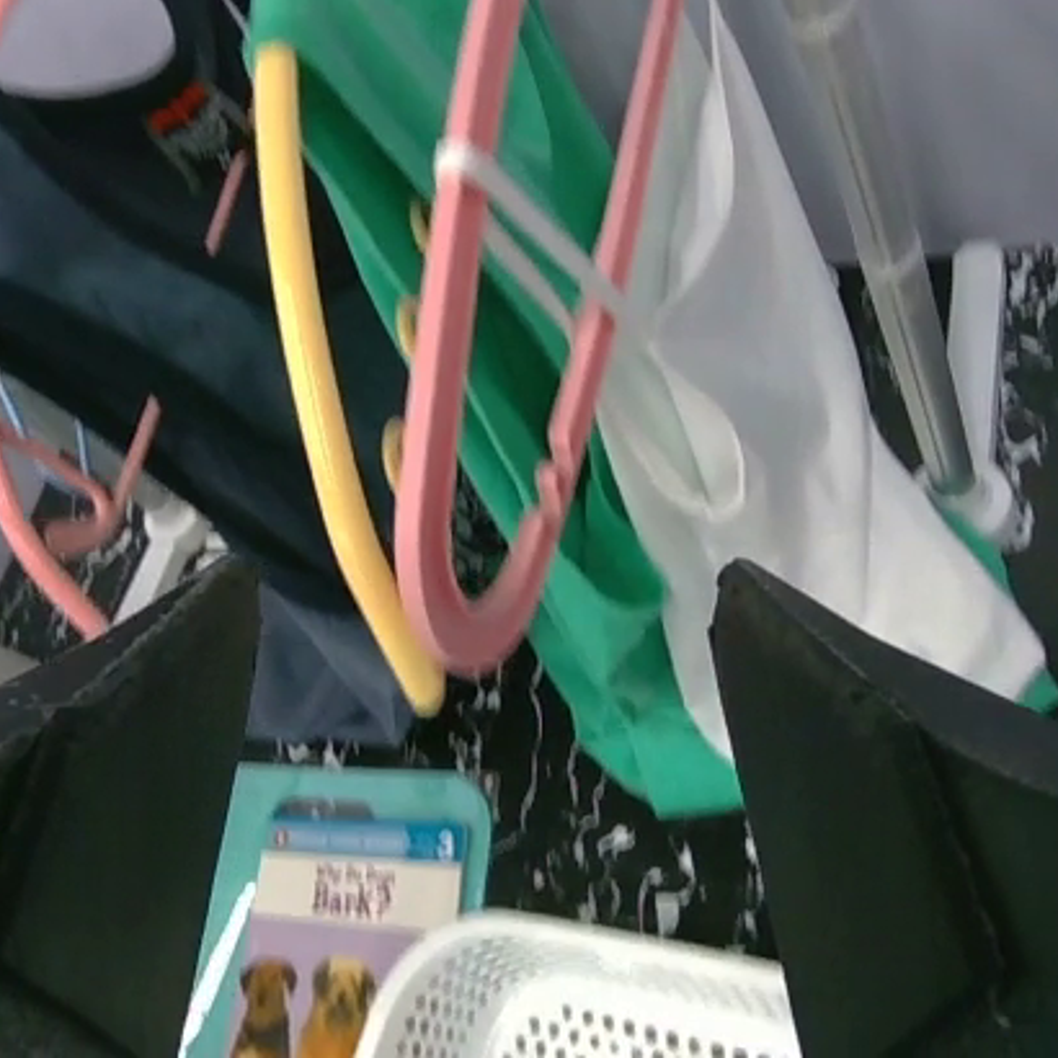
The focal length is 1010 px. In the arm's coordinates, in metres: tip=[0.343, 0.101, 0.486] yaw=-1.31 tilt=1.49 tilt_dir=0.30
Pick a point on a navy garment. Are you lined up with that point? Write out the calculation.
Navy garment: pixel (78, 199)
Where the gripper would land if lowered vertically: (878, 978)
Gap right in the image: about -0.179 m
Gap up in the image: about 0.213 m
Image right, in the arm's axes = (cos(yaw), sin(yaw)) = (cos(-1.31), sin(-1.31)) = (0.258, -0.966)
Image up, in the arm's axes = (-sin(yaw), cos(yaw)) = (0.966, 0.258)
Move = gap right * image right + gap up * image up = -0.179 * (0.258, -0.966) + 0.213 * (0.966, 0.258) = (0.160, 0.228) m
Goal = tip + move = (0.343, 0.101) + (0.160, 0.228) = (0.503, 0.329) m
Length of the move = sqrt(0.160^2 + 0.228^2) = 0.279 m
Lined up (within 0.02 m)? 0.279 >= 0.02, so no
